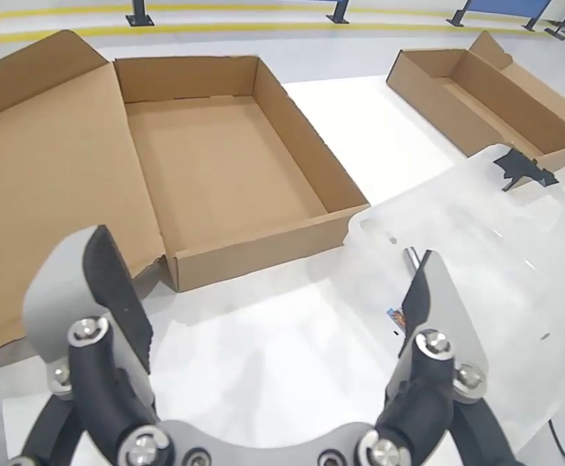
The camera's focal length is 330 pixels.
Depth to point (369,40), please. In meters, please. 2.417 meters
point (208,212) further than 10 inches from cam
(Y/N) Y
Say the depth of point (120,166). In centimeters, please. 30.4 centimeters
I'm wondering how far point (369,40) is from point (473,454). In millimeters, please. 2823 millimeters
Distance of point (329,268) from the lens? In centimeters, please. 37.3 centimeters
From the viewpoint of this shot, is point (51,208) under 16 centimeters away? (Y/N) N
